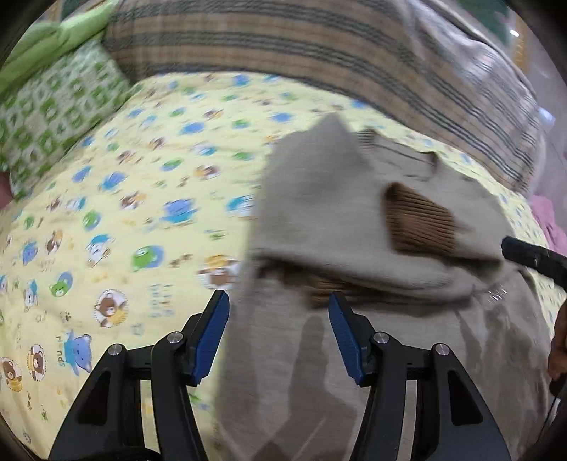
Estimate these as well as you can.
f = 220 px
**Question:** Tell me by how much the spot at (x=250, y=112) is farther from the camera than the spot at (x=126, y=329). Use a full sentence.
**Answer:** From the camera, the spot at (x=250, y=112) is more distant than the spot at (x=126, y=329) by 19.3 centimetres.

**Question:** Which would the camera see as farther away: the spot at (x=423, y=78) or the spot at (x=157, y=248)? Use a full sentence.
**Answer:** Between the spot at (x=423, y=78) and the spot at (x=157, y=248), the object deeper in the scene is the spot at (x=423, y=78).

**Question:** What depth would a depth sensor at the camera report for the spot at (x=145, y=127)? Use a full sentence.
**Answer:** From where the picture was taken, the spot at (x=145, y=127) is about 27.5 centimetres away.

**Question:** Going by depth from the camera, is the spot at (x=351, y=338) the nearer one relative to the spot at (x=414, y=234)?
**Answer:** Yes

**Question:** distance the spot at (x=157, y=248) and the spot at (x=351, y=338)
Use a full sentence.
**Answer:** As the crow flies, the spot at (x=157, y=248) to the spot at (x=351, y=338) is 15.6 centimetres.

